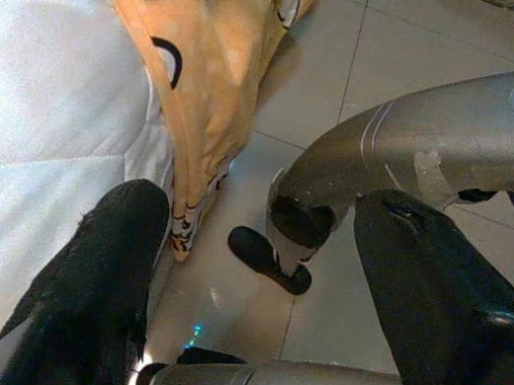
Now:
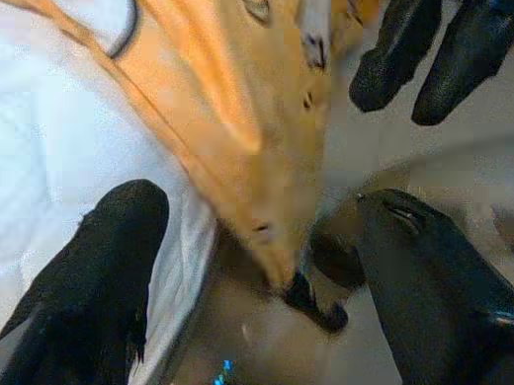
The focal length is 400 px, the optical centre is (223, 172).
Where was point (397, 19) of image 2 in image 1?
moved
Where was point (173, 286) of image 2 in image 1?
hidden
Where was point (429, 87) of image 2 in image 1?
moved
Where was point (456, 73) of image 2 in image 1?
moved
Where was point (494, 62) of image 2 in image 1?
moved
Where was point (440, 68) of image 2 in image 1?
moved
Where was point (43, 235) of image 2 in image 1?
out of view
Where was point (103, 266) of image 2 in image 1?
on the gripper
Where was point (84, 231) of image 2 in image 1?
on the gripper
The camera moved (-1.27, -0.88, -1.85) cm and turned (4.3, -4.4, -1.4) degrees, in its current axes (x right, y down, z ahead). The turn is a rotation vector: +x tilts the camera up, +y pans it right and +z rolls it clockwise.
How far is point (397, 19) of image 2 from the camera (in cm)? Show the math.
In image 1: it moved, so can't triangulate
Depth by eye ≈ 19.0 cm
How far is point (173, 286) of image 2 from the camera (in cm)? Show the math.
In image 1: hidden, so can't triangulate
Depth by eye ≈ 25.2 cm
